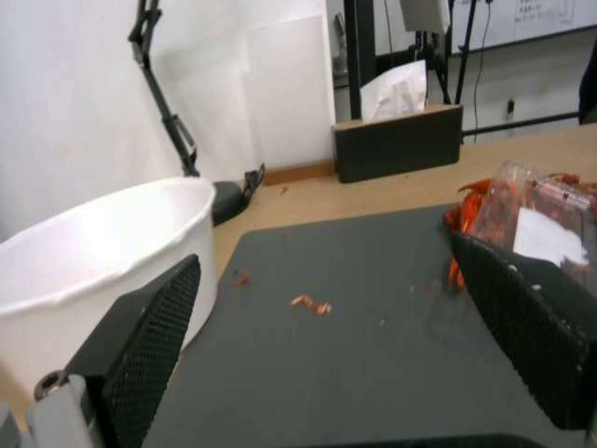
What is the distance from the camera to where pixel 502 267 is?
9.3cm

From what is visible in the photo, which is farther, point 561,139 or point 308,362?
point 561,139

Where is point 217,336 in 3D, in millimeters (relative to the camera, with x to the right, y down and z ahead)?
(-79, 82, 302)

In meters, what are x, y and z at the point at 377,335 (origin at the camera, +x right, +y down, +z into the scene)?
(0.069, 0.071, 0.264)

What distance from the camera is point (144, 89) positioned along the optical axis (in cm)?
67.5

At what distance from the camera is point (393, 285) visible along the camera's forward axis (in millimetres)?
313

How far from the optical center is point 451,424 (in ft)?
0.636

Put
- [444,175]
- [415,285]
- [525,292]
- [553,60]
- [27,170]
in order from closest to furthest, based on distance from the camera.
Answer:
[525,292] → [415,285] → [444,175] → [27,170] → [553,60]

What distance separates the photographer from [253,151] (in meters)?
0.692

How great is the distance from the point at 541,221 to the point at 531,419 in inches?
6.58

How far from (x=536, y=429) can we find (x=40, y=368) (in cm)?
34.6

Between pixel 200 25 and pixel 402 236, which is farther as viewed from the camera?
pixel 200 25

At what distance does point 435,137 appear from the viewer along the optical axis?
549mm

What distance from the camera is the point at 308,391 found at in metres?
0.233

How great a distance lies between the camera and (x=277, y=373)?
0.252 metres

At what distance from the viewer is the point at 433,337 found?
0.821ft

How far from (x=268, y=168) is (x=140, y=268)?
0.455 metres

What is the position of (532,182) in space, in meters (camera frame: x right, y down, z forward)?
(0.262, -0.037, 0.336)

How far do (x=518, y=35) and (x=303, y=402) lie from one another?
2.782 metres

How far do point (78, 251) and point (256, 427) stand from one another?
11.73 inches

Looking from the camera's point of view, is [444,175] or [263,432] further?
[444,175]

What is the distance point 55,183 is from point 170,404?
2.492 ft

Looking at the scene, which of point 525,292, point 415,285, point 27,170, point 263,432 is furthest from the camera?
point 27,170
